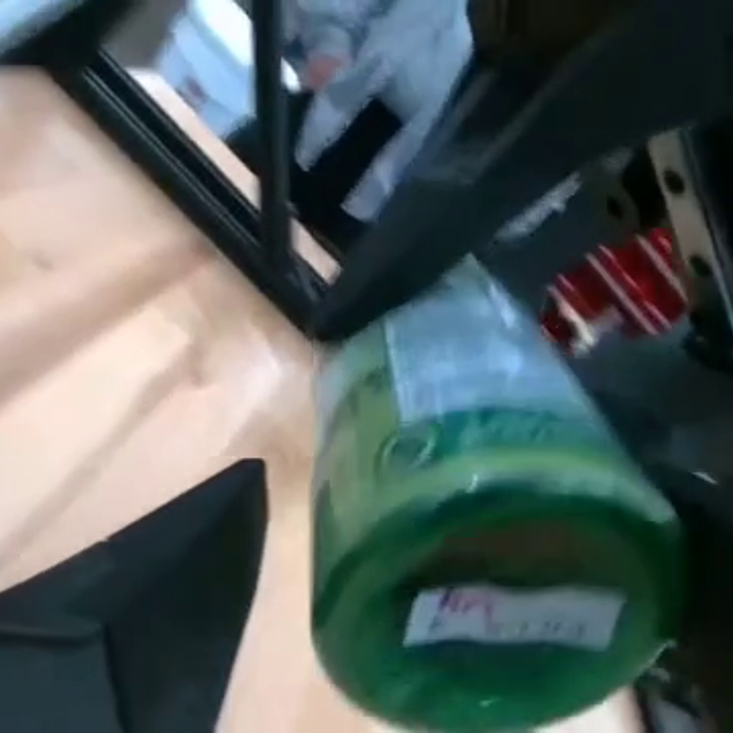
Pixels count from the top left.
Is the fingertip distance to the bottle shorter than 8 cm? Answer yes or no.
yes
